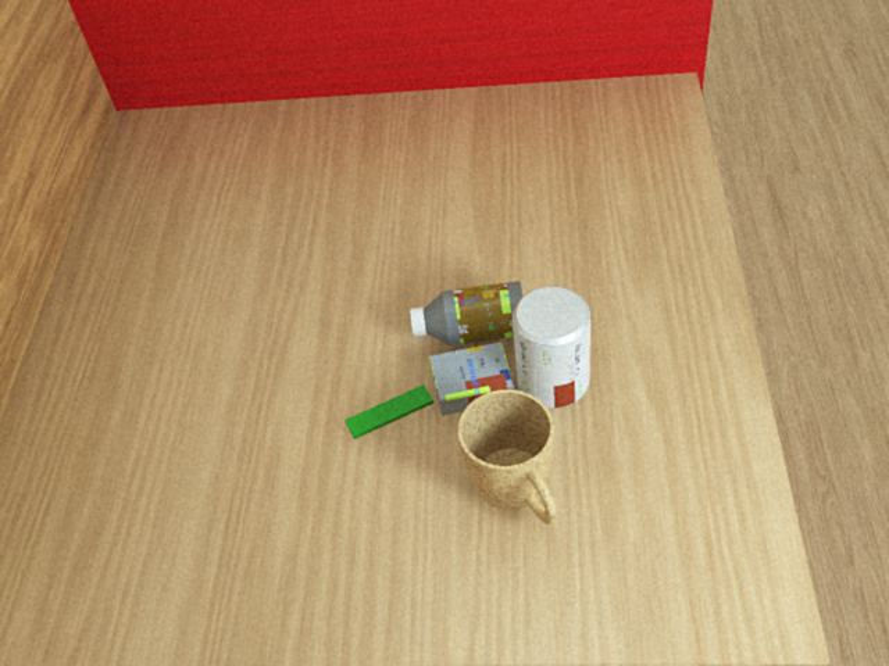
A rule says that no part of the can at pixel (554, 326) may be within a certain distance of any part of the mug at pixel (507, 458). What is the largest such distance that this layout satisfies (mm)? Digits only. 44
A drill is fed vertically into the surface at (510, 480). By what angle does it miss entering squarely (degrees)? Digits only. 87
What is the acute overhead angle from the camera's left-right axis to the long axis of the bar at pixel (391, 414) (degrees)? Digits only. 26
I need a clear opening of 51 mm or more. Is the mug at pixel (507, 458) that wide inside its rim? Yes.
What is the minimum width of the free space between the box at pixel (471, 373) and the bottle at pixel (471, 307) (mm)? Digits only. 11
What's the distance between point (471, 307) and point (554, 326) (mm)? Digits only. 125
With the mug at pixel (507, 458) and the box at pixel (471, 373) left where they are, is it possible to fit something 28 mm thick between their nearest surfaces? Yes.
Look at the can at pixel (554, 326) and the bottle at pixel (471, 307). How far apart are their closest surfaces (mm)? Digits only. 17
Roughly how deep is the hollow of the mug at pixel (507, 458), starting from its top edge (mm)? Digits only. 84
